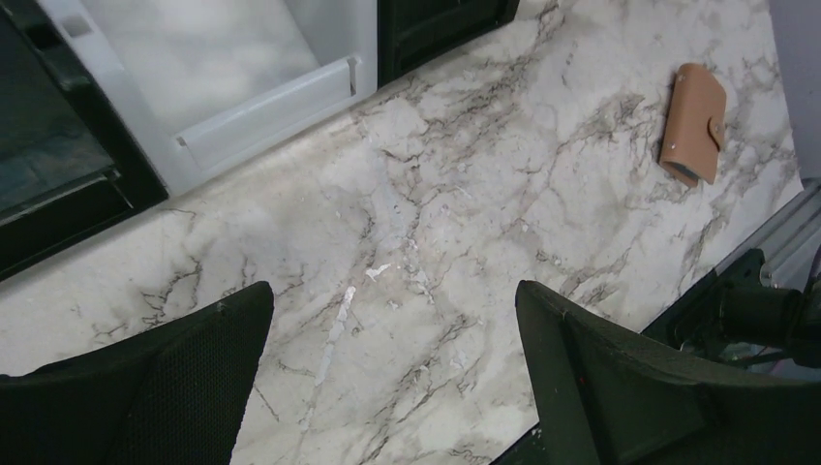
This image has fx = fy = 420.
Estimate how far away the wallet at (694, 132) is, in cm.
42.0
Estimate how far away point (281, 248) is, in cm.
24.3
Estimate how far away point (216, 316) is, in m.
0.106
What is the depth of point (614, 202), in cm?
38.4
